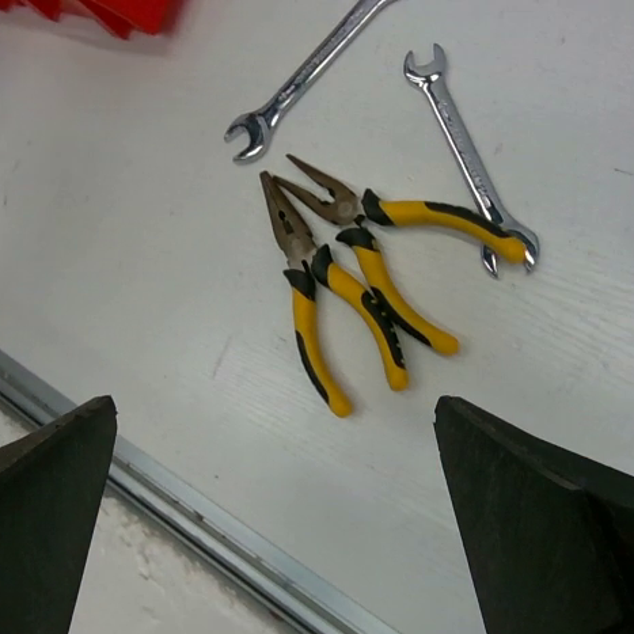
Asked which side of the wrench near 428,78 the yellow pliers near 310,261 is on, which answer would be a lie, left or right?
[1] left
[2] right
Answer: [2]
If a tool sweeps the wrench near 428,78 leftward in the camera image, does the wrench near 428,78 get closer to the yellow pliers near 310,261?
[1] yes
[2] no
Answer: [1]
